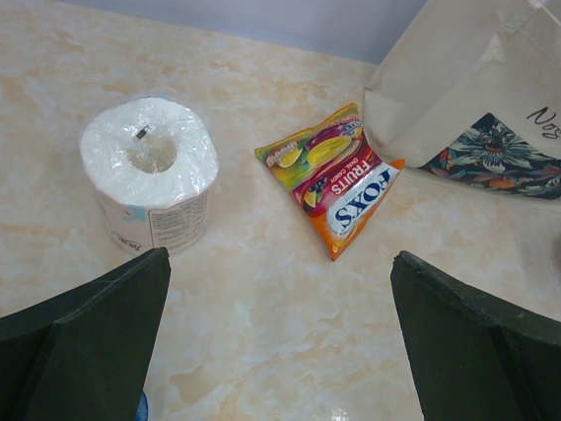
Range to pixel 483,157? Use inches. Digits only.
16
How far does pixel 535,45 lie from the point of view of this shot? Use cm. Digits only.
31
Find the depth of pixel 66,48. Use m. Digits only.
0.47
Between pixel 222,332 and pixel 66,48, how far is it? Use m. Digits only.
0.39
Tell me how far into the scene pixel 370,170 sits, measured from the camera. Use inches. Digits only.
15
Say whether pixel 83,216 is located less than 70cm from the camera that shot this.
Yes.
